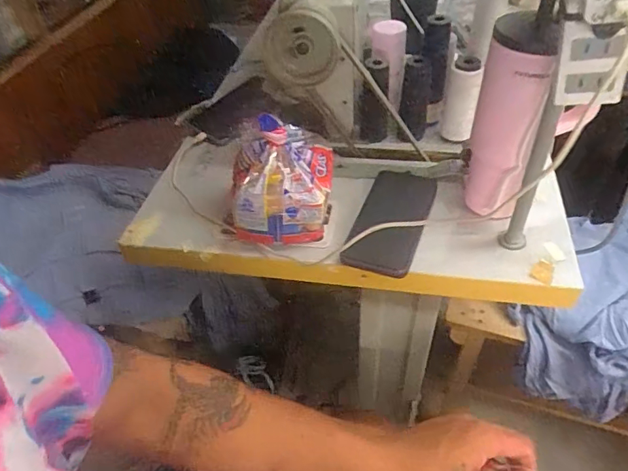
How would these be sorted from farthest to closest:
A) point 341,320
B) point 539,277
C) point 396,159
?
point 341,320 → point 396,159 → point 539,277

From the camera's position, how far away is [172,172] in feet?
2.15

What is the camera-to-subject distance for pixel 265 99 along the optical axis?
26.56 inches

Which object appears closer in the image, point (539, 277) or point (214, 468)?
point (214, 468)

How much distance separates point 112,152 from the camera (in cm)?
120.4

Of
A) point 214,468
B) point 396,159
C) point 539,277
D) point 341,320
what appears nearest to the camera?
point 214,468

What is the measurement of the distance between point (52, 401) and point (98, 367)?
0.124 ft

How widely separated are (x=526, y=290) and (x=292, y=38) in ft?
1.31

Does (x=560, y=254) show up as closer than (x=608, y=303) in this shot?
Yes

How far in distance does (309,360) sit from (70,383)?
0.98 metres

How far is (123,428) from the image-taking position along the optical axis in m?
0.38

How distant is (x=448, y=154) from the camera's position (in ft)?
2.13

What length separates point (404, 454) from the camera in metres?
0.43

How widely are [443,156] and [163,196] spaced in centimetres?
38.7

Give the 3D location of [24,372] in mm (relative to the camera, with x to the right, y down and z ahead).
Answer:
(-173, 82, 281)

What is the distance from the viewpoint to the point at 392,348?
781 millimetres

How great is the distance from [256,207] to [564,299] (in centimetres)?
34.8

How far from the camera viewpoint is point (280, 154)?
0.54m

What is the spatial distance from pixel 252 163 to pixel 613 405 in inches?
27.65

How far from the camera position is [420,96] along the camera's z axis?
2.174ft

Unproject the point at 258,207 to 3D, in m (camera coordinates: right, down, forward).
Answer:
(-0.063, -0.032, 0.526)

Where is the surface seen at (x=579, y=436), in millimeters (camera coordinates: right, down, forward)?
(629, 474, 1109)

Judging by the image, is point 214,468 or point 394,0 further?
point 394,0
